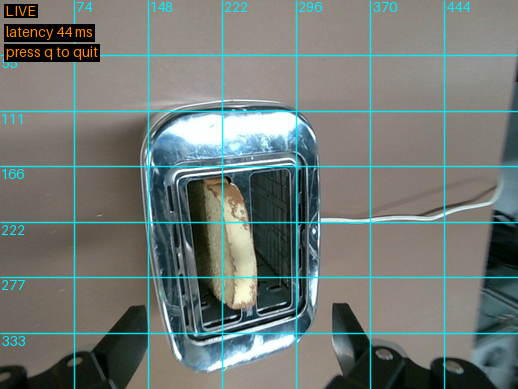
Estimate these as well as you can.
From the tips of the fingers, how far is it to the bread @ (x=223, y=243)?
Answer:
~7.9 centimetres
